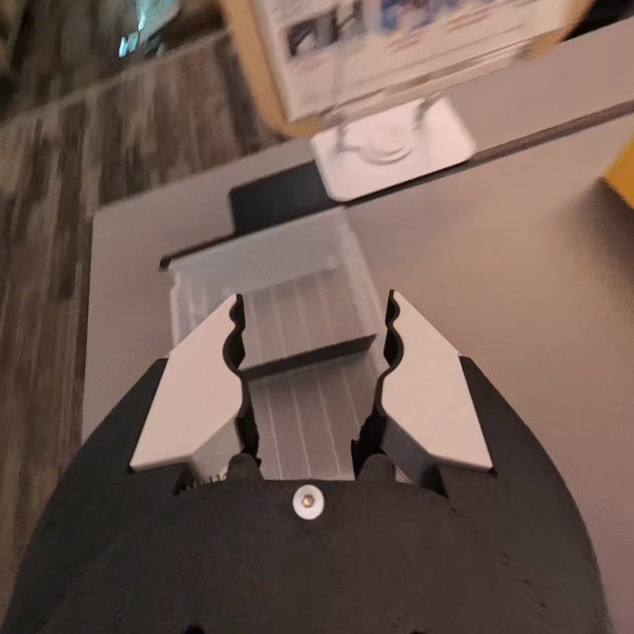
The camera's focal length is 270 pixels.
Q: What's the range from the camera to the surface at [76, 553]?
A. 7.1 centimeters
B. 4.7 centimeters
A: B
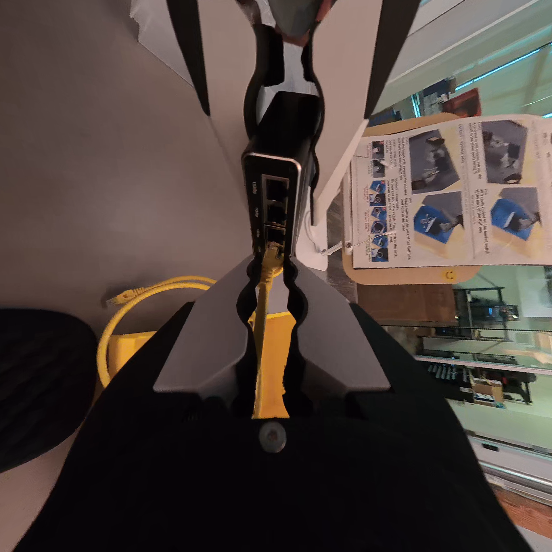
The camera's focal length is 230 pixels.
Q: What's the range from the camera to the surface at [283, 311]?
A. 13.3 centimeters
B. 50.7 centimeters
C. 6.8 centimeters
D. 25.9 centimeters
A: B
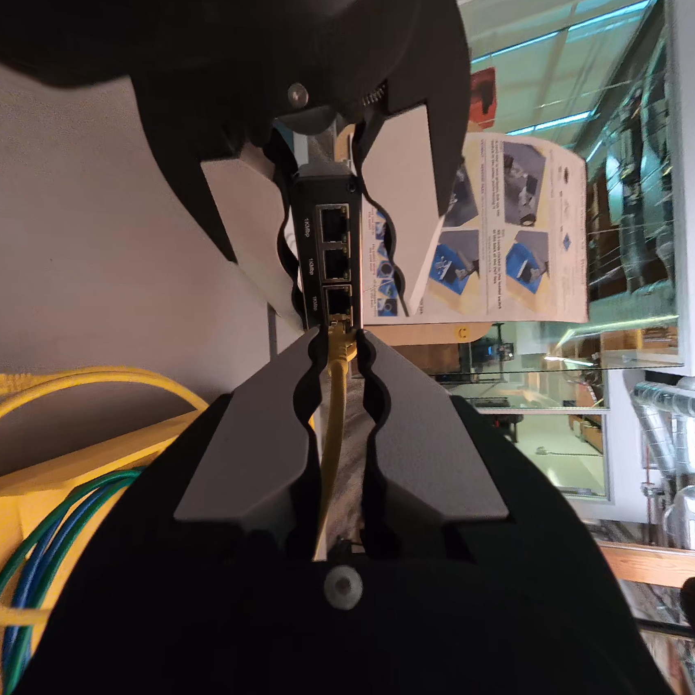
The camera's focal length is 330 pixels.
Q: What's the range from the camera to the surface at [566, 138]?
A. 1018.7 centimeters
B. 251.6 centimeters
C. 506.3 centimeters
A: C
